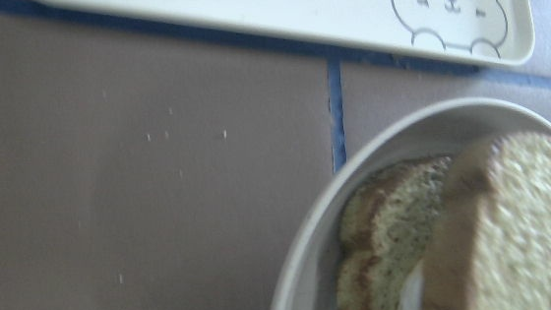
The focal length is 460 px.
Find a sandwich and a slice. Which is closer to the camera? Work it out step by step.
Sandwich: pixel (445, 279), depth ~ 15.2 cm
Slice: pixel (388, 217), depth ~ 17.3 cm
Depths: 15.2 < 17.3
Answer: sandwich
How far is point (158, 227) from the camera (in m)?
0.240
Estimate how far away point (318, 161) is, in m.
0.282
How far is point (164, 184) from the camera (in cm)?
24.6
